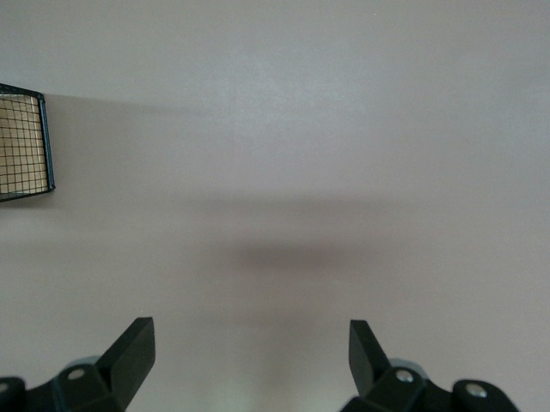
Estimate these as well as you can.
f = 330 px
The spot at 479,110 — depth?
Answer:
51.6 cm
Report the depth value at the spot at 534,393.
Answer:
61.0 cm
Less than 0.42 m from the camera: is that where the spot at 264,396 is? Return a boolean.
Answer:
false
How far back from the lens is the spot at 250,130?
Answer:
52.7 cm
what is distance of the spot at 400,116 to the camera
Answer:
51.9 cm
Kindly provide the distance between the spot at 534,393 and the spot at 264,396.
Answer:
49.8 cm
